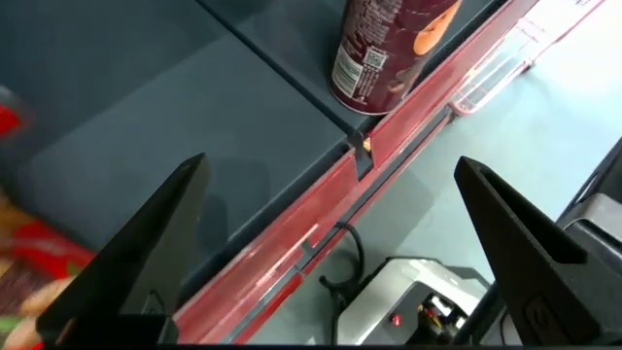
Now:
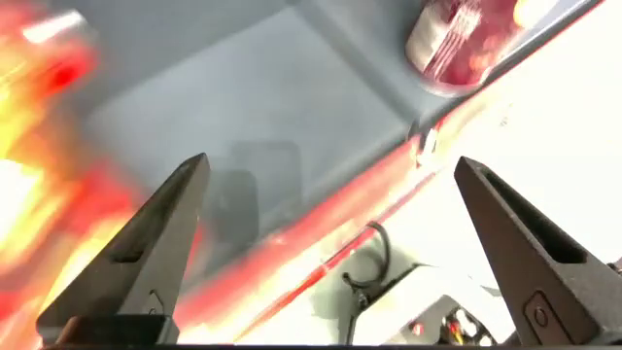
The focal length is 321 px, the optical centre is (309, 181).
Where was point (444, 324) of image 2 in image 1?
[421, 311]
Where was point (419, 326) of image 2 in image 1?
[398, 316]
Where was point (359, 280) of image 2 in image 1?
[336, 282]
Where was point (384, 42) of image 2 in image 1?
[313, 70]
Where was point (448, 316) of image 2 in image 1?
[424, 303]
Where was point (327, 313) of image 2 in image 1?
[309, 319]
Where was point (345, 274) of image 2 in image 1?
[322, 278]
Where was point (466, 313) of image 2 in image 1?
[441, 297]
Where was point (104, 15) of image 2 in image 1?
[26, 72]
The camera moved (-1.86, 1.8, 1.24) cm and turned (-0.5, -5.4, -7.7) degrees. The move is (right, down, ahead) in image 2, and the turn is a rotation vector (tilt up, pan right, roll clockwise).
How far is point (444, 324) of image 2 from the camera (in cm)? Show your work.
Match in image 1: (421, 311)
Lens distortion: small
Corrected for the turn = (421, 311) rotated by (0.5, 5.4, 7.7) degrees = (436, 329)
Parallax in x = 436 - 444 = -8 px, too small to triangulate
Depth by eye ≈ 90.0 cm
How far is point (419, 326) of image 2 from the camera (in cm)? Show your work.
Match in image 1: (398, 316)
Lens distortion: small
Corrected for the turn = (398, 316) rotated by (0.5, 5.4, 7.7) degrees = (412, 330)
Parallax in x = 412 - 419 = -7 px, too small to triangulate
Depth by eye ≈ 87.8 cm
